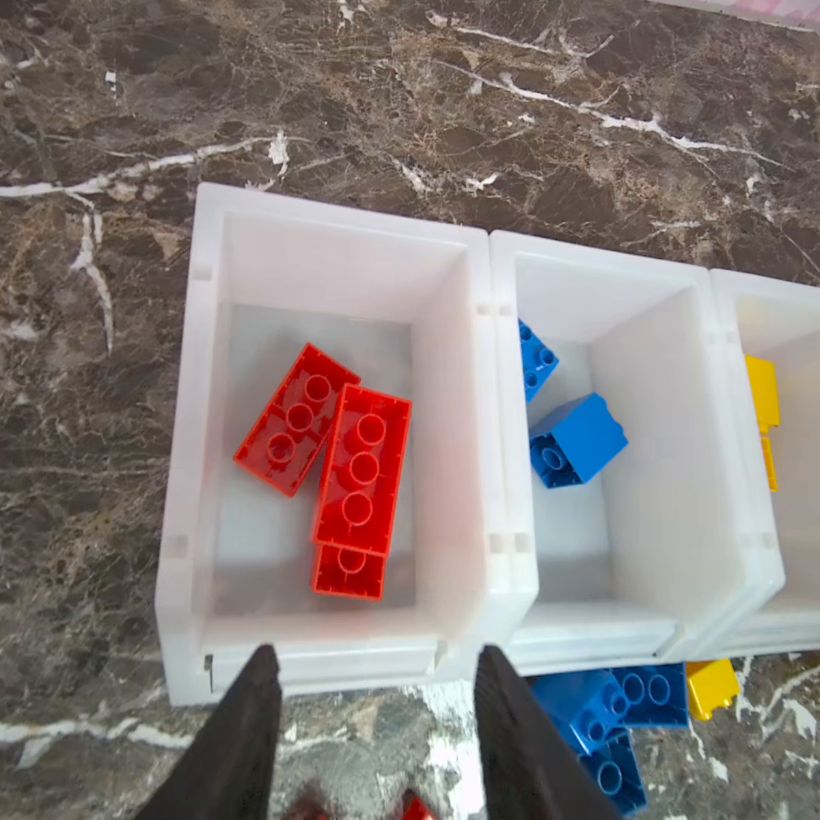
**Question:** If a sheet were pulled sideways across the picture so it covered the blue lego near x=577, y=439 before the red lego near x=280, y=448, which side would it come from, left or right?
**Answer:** Right.

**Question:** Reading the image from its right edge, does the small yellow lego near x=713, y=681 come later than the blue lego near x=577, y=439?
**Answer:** No.

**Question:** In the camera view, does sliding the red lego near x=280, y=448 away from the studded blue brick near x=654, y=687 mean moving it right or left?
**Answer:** Left.

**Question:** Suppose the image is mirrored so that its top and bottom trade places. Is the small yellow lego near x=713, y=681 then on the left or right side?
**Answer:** Right.

